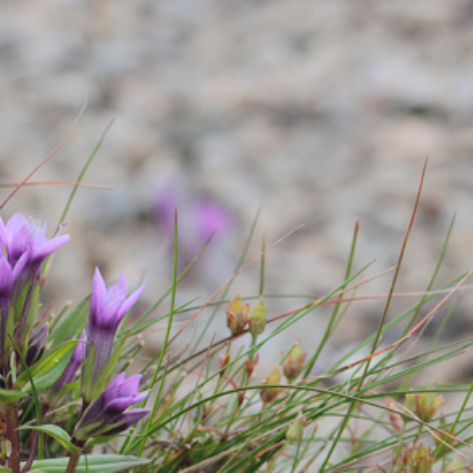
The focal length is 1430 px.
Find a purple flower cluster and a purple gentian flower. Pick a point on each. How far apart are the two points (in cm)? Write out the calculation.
Purple flower cluster: pixel (10, 284), depth ≈ 29.4 cm
Purple gentian flower: pixel (31, 275), depth ≈ 29.6 cm
Offset across the image ≈ 0.5 cm
Depth offset = 29.6 − 29.4 = 0.2 cm
Straight-line distance = √(offset across the image² + depth offset²) = √(0.5² + 0.2²) = 0.5 cm
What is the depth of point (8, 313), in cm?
29.7
